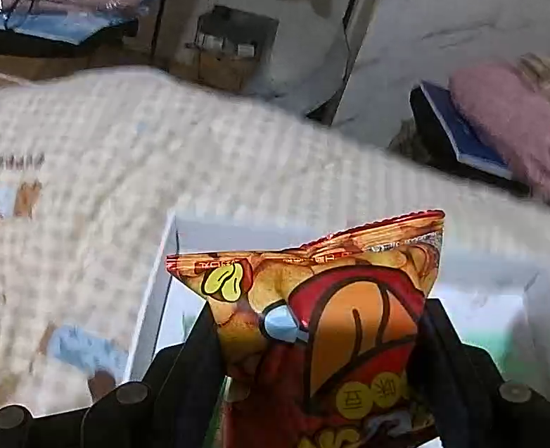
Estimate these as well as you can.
[INFO] point (x=463, y=56) depth estimate (centimeters): 115.6
[INFO] distance camera to point (x=14, y=402) (centimeters): 19.5
[INFO] point (x=499, y=67) distance to camera (centimeters): 78.0
[INFO] depth offset point (x=250, y=0) relative to point (x=244, y=104) (centimeters): 127.1
